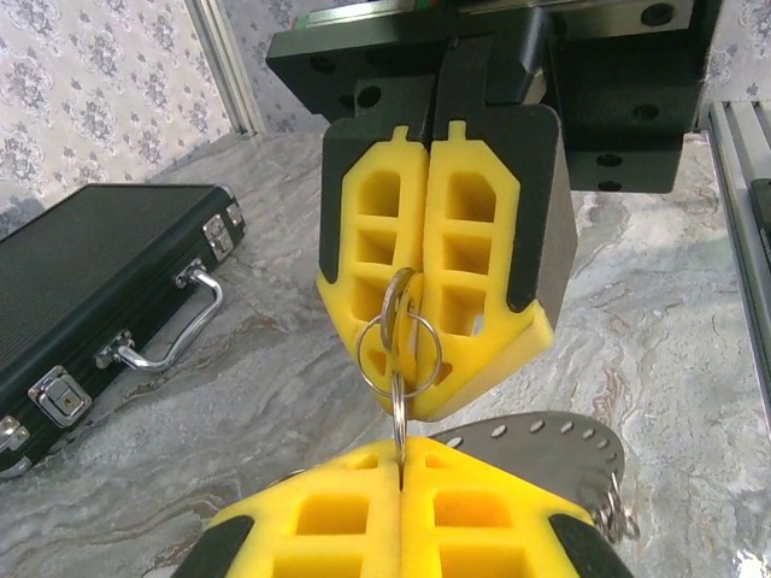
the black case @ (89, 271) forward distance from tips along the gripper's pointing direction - 28.0 cm
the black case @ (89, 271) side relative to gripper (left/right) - left
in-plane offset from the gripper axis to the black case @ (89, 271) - 25.1 cm left; 8.0 cm down
